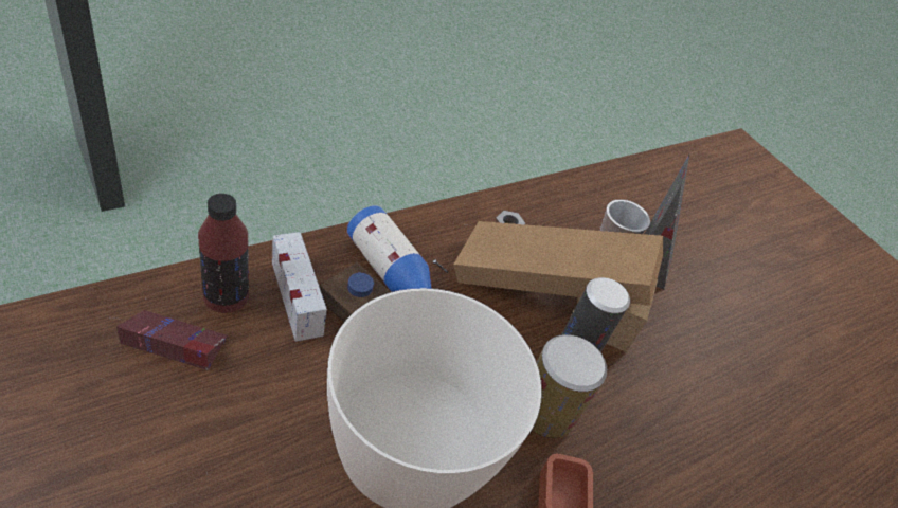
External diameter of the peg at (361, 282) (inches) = 1.2
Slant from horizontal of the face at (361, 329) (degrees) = 85
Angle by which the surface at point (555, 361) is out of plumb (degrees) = 89
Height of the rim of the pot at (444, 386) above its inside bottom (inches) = 5.2
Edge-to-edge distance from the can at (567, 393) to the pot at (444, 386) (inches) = 1.1
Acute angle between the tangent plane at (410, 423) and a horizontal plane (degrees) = 0
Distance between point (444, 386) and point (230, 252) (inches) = 11.5
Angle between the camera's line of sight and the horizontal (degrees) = 45
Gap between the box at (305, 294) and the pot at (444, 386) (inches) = 3.0
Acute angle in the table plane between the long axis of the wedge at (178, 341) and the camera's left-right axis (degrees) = 13
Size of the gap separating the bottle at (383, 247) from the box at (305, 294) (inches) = 2.8
